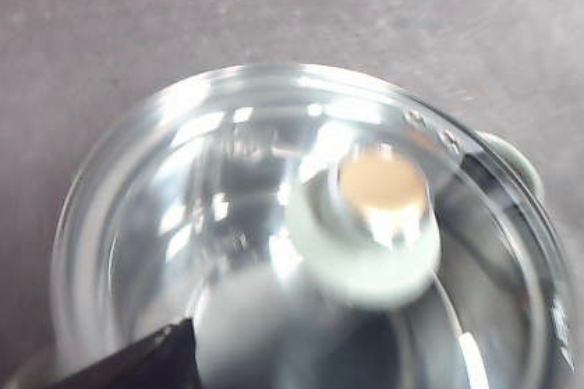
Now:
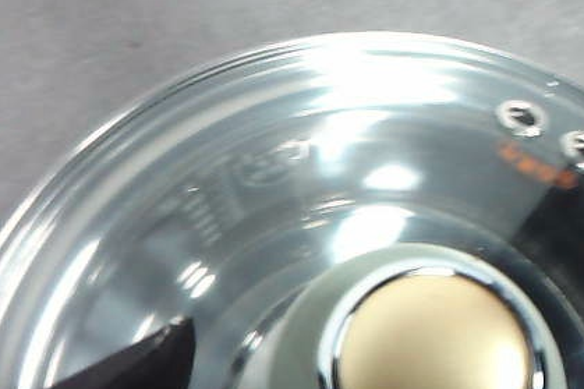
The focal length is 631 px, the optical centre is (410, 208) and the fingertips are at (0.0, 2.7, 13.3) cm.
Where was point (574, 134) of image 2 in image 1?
[444, 130]
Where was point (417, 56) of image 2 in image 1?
[352, 86]
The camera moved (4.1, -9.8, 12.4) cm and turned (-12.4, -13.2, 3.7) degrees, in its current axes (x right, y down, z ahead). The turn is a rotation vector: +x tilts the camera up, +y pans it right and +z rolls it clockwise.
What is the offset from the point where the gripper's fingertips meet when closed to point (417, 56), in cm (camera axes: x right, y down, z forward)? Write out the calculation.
Same point in image 1: (352, 86)
Lens distortion: small
Without the rotation = (352, 86) rotated by (12.4, 13.2, -3.7) degrees = (487, -66)
Parallax in y = -66 − 56 = -122 px
Pixels from centre = -66 − 208 = -274 px
Depth = (focal length × move down − pixels from centre × move ahead) ÷ parallax = (631 × (-9.8) − (-274) × 12.4) ÷ (-122) = (-6183.8 − (-3397.6)) ÷ (-122) = -2786.2 ÷ (-122) = 22.8 cm
Right of the camera = (x − centre x) × depth ÷ focal length = (417 − 410) × 22.8 ÷ 631 = 0.3 cm
Down from the camera = (y − centre y) × depth ÷ focal length = (56 − 208) × 22.8 ÷ 631 = -5.5 cm
From the fingertips = (right, down, depth) − fingertips = (0.3, -5.5, 22.8) − (0.0, 2.7, 13.3) = (0.3, -8.2, 9.5) cm
Between the fingers? no
